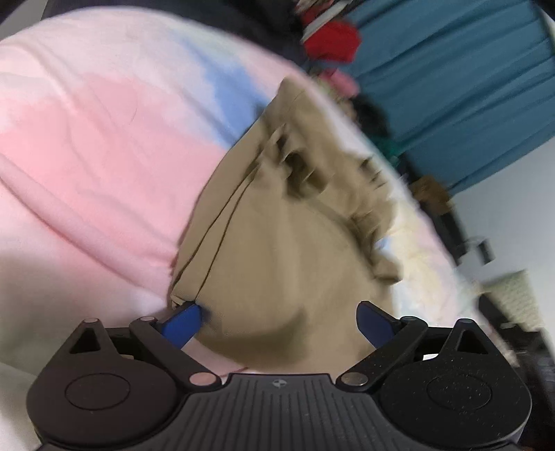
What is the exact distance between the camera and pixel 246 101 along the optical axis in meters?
0.26

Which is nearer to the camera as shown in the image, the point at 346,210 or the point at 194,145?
the point at 194,145

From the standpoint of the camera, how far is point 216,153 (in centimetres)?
19.8

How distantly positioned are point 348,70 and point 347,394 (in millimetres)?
1646

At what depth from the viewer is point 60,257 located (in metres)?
0.10

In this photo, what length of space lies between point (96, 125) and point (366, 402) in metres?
0.19

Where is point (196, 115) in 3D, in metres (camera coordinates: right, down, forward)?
(-0.071, -0.107, 0.196)

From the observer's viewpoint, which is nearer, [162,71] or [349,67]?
[162,71]

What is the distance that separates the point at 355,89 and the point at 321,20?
59.2 cm

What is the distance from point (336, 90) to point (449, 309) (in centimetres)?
117.6

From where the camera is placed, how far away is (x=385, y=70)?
1234 millimetres

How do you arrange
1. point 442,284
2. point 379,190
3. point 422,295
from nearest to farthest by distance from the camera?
point 379,190 < point 422,295 < point 442,284

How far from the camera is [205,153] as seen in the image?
189mm

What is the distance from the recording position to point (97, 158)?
0.12 m

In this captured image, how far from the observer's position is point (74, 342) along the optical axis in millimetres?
64

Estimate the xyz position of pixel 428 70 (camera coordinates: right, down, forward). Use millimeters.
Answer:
(927, -1066, 1168)

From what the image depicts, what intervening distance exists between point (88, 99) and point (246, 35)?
0.37 m

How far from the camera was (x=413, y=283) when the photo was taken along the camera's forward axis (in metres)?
0.48

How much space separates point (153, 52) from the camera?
0.594 ft

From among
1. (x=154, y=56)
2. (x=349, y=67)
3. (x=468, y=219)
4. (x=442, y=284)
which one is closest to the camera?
(x=154, y=56)

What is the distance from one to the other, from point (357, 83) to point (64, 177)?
1.65 meters

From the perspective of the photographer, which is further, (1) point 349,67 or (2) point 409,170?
(2) point 409,170

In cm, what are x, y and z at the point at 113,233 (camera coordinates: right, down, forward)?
(-8.9, -0.4, 12.0)
